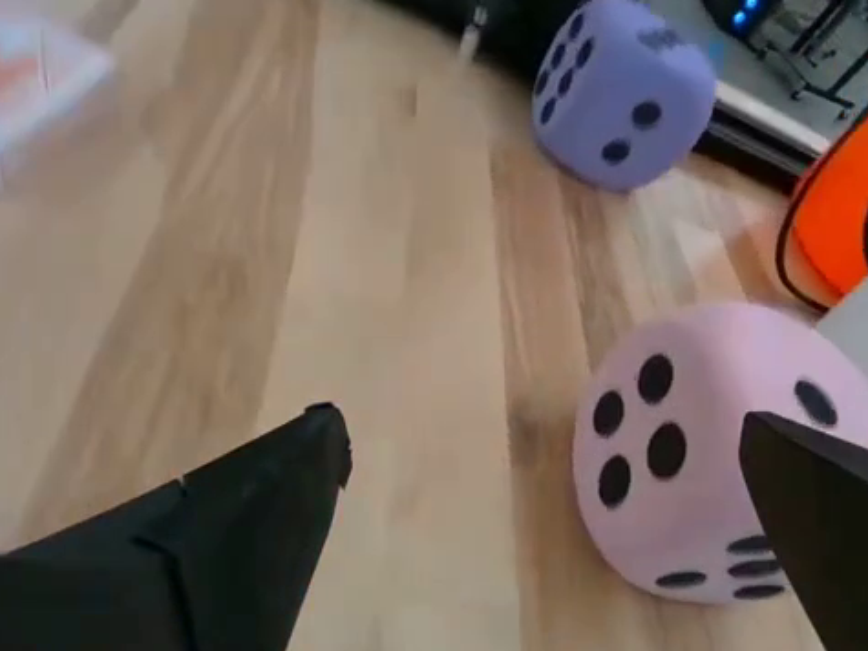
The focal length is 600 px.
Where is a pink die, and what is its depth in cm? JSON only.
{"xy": [722, 362], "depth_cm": 17.6}
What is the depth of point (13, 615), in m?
0.04
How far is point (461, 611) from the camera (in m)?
0.18
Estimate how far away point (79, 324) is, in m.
0.17
